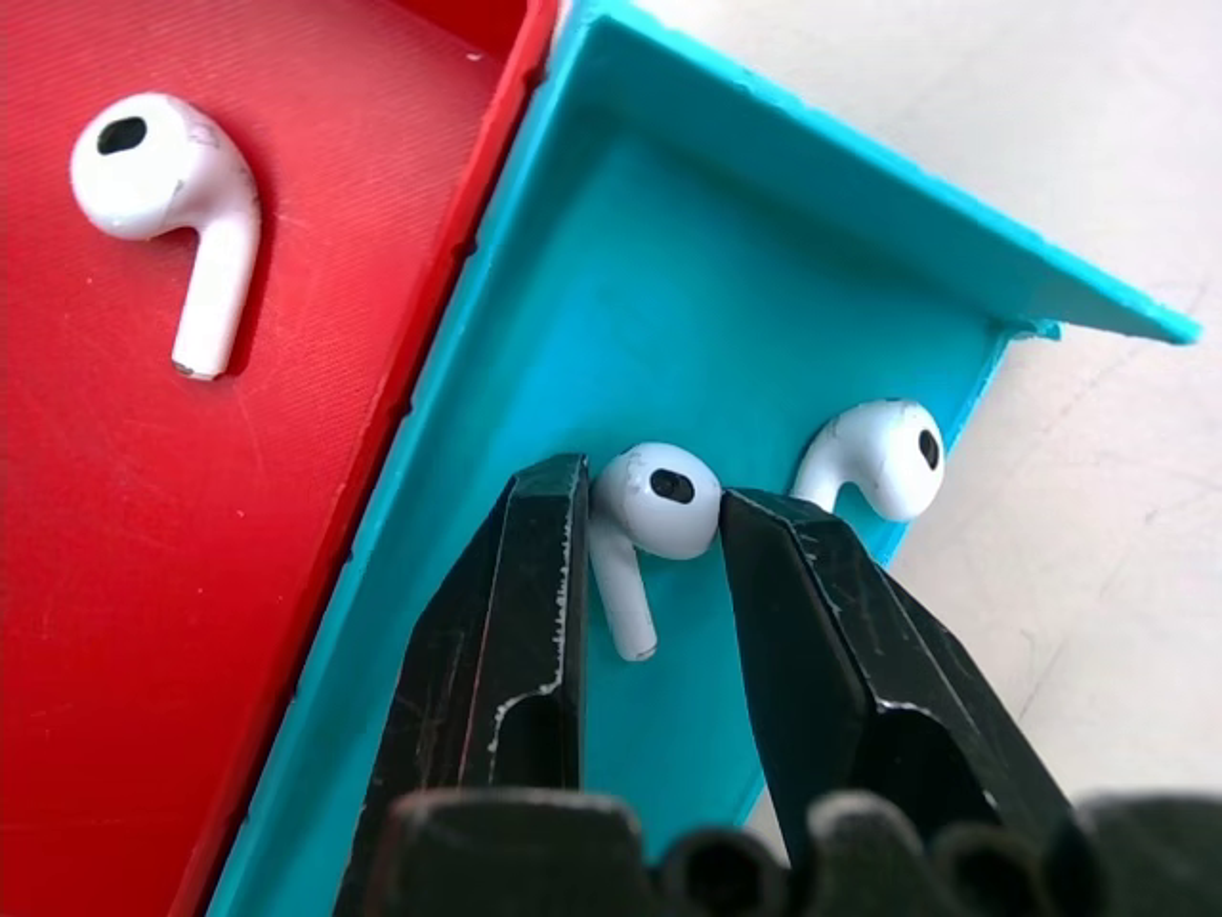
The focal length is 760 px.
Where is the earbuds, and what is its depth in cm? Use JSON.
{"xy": [657, 493], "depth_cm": 9.4}
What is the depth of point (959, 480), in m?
0.115
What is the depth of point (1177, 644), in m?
0.125
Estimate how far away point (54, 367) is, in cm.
9.5
